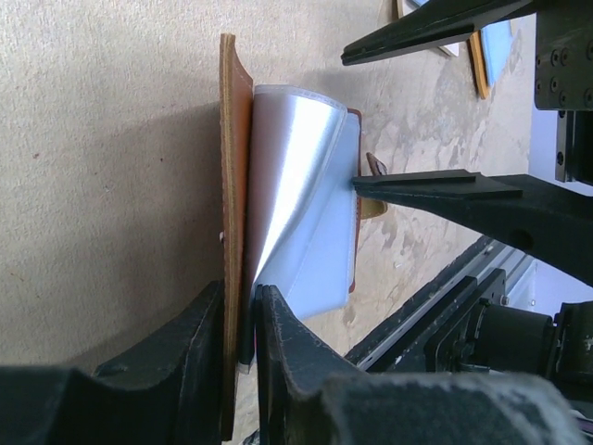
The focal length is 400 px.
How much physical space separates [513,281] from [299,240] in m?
0.48

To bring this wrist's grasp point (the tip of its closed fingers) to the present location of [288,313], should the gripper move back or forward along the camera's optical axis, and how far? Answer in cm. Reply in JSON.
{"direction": "back", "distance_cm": 3.9}

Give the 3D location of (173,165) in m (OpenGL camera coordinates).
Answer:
(-0.044, 0.020, -0.140)

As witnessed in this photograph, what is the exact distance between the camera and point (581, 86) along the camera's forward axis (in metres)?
0.15

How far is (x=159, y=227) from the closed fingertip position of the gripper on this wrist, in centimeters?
3.8

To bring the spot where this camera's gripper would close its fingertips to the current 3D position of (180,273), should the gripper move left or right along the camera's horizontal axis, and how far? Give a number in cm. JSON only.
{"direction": "left", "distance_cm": 2.4}

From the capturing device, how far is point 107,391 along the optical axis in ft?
0.12

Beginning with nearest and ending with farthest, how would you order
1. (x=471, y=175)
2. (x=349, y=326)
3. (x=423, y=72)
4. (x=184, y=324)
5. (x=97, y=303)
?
(x=184, y=324)
(x=97, y=303)
(x=471, y=175)
(x=349, y=326)
(x=423, y=72)

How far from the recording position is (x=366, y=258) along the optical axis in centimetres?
25.4

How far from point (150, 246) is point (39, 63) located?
0.211 feet

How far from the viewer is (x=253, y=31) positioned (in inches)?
6.40

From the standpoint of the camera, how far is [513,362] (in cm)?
35.8

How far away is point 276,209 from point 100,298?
64 mm

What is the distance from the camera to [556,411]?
0.112 feet

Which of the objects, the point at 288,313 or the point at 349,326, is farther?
the point at 349,326

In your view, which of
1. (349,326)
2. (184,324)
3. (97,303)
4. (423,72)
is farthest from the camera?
(423,72)

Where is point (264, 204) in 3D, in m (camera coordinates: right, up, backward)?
(-0.010, 0.006, -0.128)

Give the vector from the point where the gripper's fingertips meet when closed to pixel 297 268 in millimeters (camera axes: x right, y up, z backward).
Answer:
(20, 6, -24)

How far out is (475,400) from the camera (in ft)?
0.11

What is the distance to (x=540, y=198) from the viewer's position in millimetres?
138

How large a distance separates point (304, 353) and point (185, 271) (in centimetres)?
8.1

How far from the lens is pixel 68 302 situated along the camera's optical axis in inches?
4.56

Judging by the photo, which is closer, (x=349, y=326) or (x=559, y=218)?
(x=559, y=218)

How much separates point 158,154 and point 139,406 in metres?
0.11

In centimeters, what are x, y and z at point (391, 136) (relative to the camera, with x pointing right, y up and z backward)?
(6.0, 5.5, -26.1)

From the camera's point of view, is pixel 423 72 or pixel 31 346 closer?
pixel 31 346

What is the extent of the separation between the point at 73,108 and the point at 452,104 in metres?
0.30
